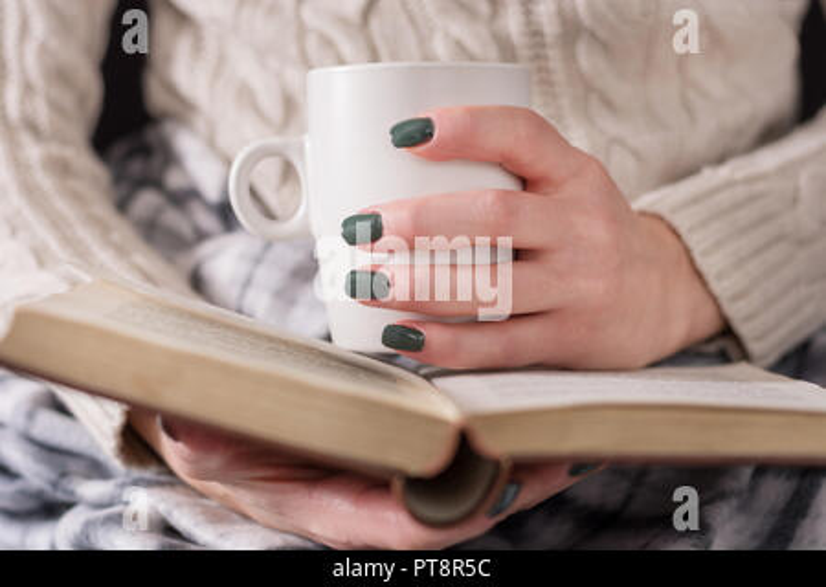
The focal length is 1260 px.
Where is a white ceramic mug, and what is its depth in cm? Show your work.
Pixel: (369, 166)
Endpoints: (322, 294), (454, 63)
Apparent size = sqrt((454 - 322)^2 + (294 - 63)^2) = 266 px
True size ≈ 9.3 cm
Distance = focal length * true size / apparent size = 1260 * 9.3 / 266 = 44.1 cm
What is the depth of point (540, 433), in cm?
35.2
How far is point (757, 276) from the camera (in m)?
0.54
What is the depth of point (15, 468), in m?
0.53
